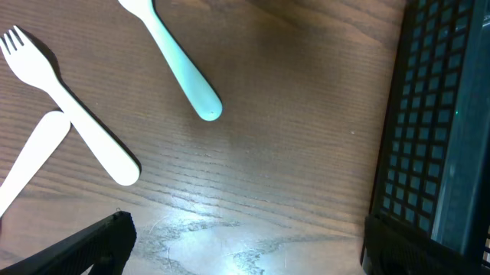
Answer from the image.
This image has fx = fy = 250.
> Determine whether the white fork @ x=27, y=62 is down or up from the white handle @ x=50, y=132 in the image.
up
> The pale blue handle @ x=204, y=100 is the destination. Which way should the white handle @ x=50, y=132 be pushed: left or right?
right
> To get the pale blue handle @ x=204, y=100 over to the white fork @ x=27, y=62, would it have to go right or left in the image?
left
